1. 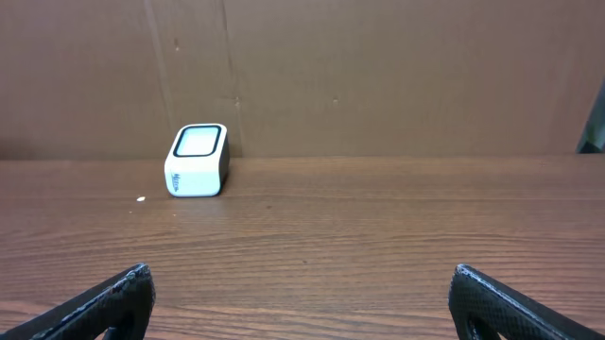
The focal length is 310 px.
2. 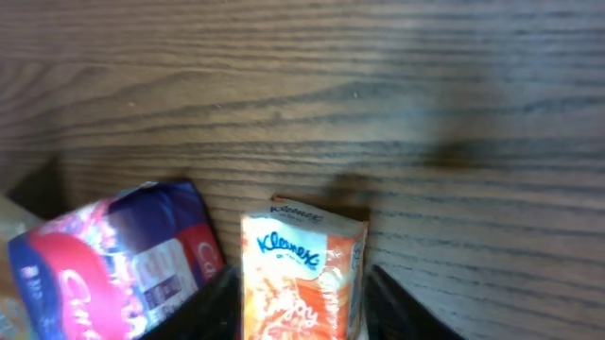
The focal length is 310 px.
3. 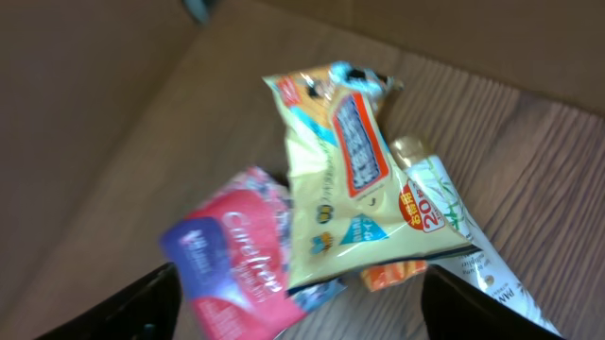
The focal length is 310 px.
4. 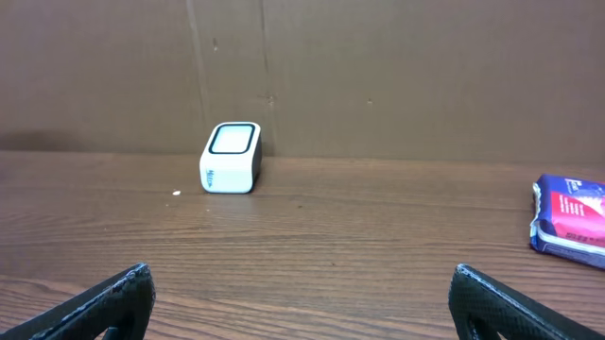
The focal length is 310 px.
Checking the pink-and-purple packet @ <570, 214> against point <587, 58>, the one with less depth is the pink-and-purple packet @ <570, 214>.
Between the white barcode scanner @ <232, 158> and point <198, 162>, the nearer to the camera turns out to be the white barcode scanner @ <232, 158>.
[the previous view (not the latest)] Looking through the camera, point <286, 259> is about 0.255 m away.
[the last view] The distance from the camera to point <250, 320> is 0.295 m.
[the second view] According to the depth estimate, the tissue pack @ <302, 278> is 0.124 m from the camera.
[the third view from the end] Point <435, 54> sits 0.119 m from the camera.
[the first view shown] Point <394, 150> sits 0.627 m from the camera.
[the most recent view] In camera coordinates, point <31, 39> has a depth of 0.654 m.
